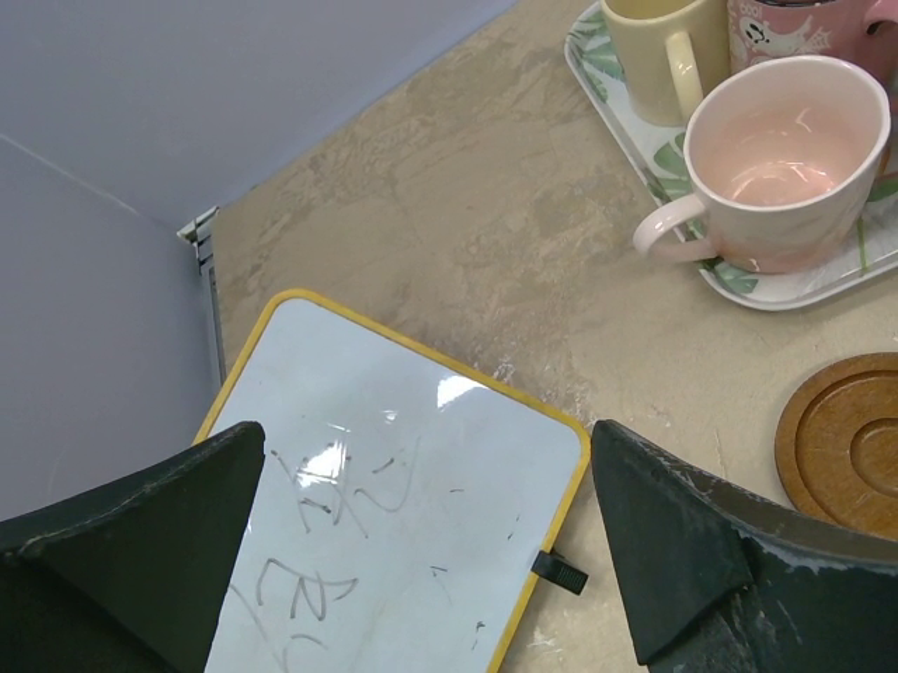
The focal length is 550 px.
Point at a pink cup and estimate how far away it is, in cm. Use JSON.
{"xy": [780, 153], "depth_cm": 32.8}
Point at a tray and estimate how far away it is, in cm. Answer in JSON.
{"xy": [653, 147], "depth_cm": 39.5}
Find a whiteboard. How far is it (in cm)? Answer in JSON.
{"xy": [413, 494], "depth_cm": 31.5}
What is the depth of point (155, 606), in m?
0.093
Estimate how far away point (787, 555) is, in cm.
6.2
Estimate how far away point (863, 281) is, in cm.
31.1
